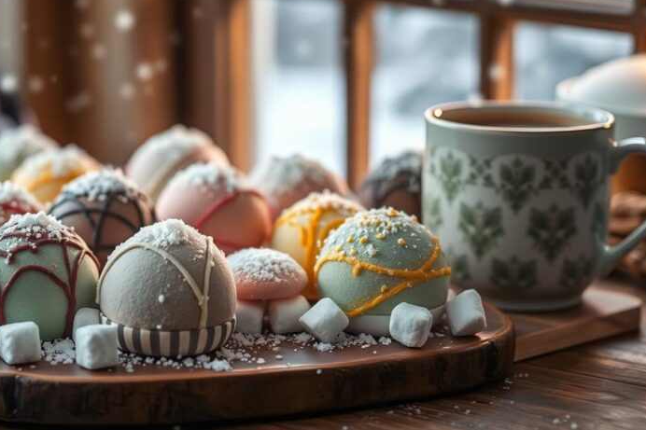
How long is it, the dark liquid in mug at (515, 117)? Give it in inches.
Estimated 2.9in.

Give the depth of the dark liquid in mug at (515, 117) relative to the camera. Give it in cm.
That's 100.6cm.

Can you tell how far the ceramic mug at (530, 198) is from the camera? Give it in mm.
944mm.

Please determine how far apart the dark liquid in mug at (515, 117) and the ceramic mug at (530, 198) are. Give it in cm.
I'd say 7.4cm.

